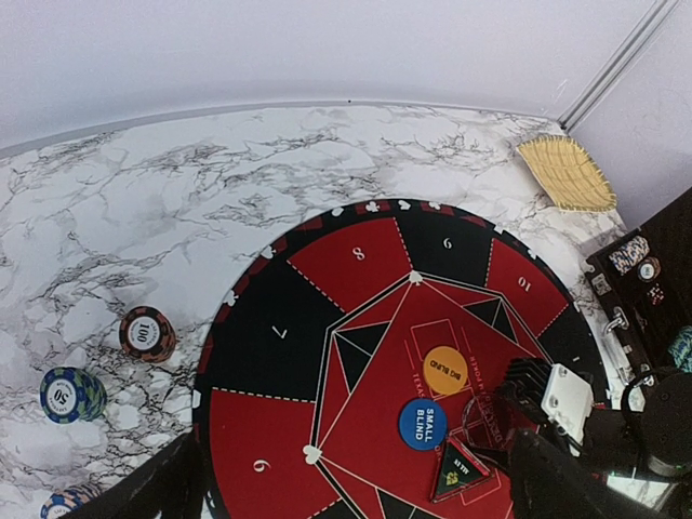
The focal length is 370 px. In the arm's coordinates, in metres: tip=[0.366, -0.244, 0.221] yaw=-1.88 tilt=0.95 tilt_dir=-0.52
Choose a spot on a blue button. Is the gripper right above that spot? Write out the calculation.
Blue button: at (422, 418)
Going straight down, the gripper lands at: (286, 448)
Error right in the image ~ 0.122 m
Error up in the image ~ 0.026 m
Image right, in the arm's axes = (cos(yaw), sin(yaw)) = (cos(-1.88), sin(-1.88)) = (-0.304, -0.953)
Image up, in the arm's axes = (-sin(yaw), cos(yaw)) = (0.953, -0.304)
Move = error right * image right + error up * image up = 0.122 * (-0.304, -0.953) + 0.026 * (0.953, -0.304) = (-0.012, -0.124) m
Target = tip + move = (0.366, -0.244) + (-0.012, -0.124) = (0.354, -0.368) m
Distance to move = sqrt((-0.012)**2 + (-0.124)**2) = 0.125 m
Lined up (within 0.02 m)? 0.125 >= 0.02, so no
